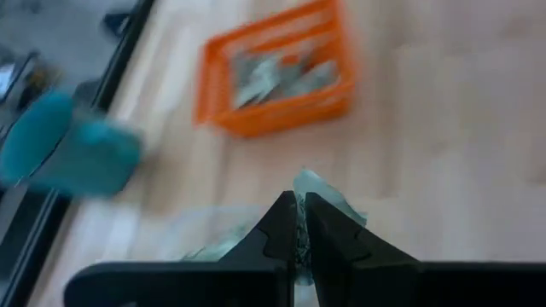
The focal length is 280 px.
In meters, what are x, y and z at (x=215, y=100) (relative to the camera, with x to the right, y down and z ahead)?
(-0.063, -0.059, 0.292)

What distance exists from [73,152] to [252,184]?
0.605 feet

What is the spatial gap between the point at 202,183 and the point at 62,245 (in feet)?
0.690

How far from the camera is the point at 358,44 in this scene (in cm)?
29.8

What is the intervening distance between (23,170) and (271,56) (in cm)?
28.9

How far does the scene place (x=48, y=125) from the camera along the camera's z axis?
32.0 cm

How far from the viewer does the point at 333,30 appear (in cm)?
28.5

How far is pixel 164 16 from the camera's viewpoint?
474 mm

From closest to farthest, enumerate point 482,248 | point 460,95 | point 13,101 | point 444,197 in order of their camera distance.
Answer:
1. point 482,248
2. point 444,197
3. point 460,95
4. point 13,101

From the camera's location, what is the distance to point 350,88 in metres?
0.224

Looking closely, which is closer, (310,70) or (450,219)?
(450,219)

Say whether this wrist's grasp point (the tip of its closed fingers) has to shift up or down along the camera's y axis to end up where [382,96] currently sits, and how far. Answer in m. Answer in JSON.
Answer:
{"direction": "up", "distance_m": 0.076}

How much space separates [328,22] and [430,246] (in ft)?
0.742

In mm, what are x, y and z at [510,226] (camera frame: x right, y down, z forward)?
(162, 48, 188)

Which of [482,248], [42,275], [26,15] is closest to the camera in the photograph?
[482,248]

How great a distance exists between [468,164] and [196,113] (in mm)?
235

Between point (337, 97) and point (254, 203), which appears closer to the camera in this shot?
point (337, 97)

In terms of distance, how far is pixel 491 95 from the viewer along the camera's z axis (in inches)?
8.93

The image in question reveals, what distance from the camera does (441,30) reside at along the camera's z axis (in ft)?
0.879

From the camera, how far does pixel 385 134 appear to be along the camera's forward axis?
0.247 metres

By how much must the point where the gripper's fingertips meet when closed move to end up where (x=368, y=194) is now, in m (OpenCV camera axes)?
(0.069, 0.013, 0.122)

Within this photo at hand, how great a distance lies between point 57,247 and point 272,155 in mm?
304

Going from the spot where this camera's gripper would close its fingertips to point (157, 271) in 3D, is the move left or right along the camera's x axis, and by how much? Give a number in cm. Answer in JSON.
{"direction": "left", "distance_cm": 2.5}

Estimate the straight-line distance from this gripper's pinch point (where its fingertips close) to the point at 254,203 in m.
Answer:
0.164

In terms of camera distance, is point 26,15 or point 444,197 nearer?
point 444,197

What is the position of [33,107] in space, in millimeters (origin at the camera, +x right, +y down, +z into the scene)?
(-280, -57, 317)

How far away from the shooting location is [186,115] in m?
0.354
